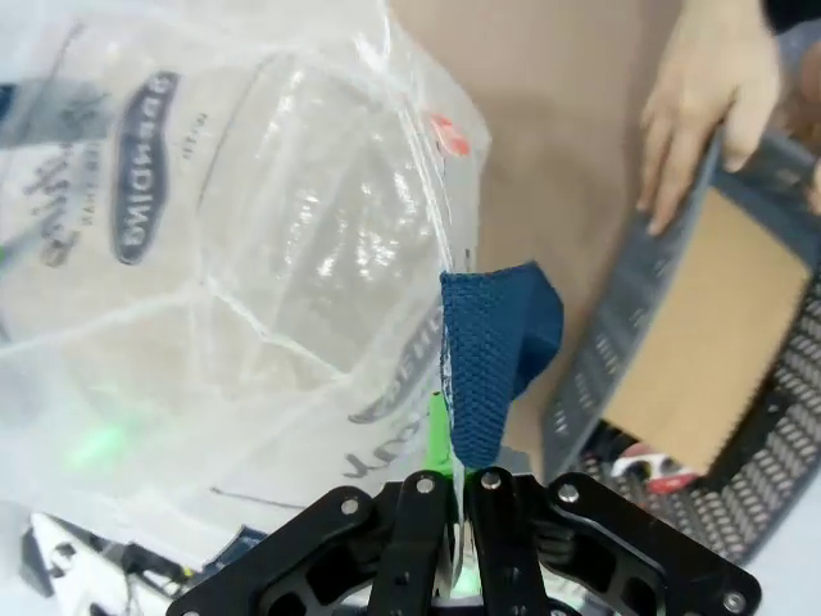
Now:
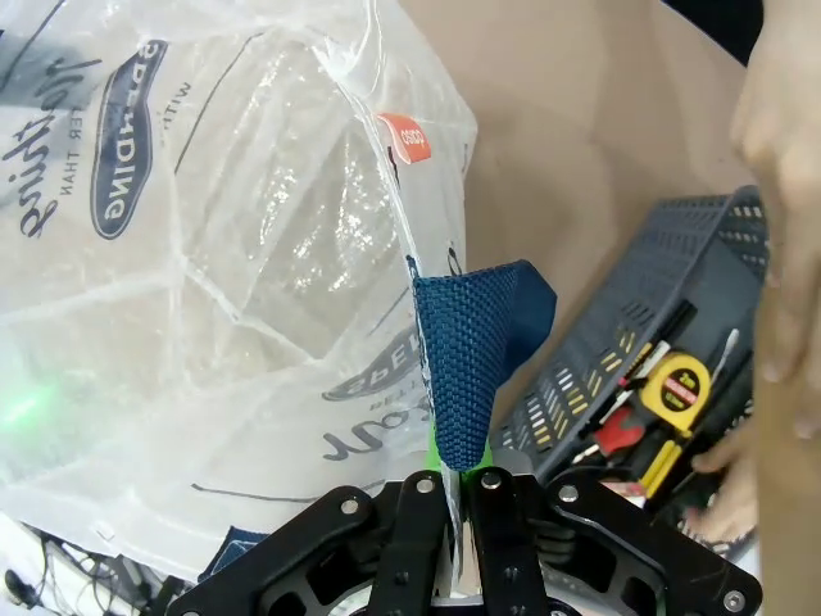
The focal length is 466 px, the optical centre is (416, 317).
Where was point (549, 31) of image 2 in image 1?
[528, 18]
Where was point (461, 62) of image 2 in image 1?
[449, 64]
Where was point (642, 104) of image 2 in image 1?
[631, 72]
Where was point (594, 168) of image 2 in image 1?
[595, 143]
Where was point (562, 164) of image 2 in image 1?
[563, 144]
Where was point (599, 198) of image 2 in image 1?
[605, 170]
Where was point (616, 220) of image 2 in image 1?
[625, 189]
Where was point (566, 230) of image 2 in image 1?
[578, 207]
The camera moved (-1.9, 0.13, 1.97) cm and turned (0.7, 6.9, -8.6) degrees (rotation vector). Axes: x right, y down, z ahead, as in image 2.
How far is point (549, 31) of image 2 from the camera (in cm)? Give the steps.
Same point in image 1: (528, 18)
Lens distortion: too large to triangulate
Estimated depth ≈ 31.6 cm
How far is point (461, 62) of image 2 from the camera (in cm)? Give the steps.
Same point in image 1: (449, 64)
Lens distortion: too large to triangulate
Estimated depth ≈ 32.8 cm
